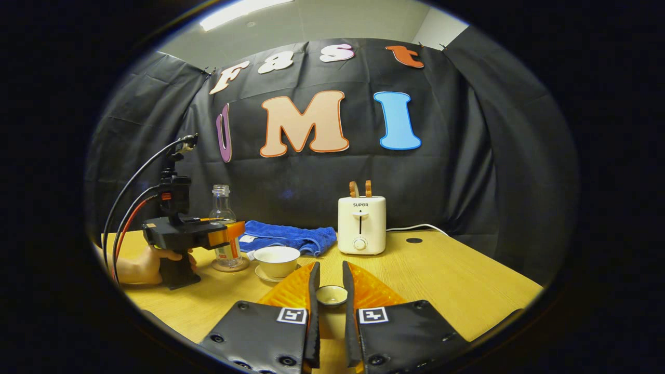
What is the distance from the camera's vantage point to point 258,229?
0.575 meters

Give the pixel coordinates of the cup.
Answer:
(277, 258)

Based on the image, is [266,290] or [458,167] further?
[458,167]

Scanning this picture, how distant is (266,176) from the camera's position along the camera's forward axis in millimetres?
691

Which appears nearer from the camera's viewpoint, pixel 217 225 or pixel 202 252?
pixel 217 225

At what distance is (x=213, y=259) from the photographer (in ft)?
1.061

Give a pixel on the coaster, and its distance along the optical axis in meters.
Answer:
(229, 266), 0.289 meters

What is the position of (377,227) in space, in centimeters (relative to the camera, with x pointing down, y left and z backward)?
(10.4, -11.2, -39.9)

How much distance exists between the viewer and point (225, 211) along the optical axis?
30.3 cm

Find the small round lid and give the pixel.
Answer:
(332, 294)

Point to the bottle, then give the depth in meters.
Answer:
(221, 204), 0.298 meters

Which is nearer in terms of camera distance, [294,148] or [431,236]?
[431,236]

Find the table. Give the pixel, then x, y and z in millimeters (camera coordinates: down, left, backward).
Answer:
(457, 280), at (195, -239, -205)

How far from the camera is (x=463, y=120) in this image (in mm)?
499

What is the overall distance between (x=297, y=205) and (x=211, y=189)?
56.4 cm

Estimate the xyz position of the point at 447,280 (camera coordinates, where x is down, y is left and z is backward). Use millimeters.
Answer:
(196, -219, -218)

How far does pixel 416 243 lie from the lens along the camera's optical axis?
1.540 feet

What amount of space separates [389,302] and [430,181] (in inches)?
24.21

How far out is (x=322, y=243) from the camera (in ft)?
1.445

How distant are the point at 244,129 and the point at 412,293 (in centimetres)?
93.4

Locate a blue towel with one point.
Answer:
[289, 237]

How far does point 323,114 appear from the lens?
62.3cm

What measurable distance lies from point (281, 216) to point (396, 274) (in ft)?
1.867
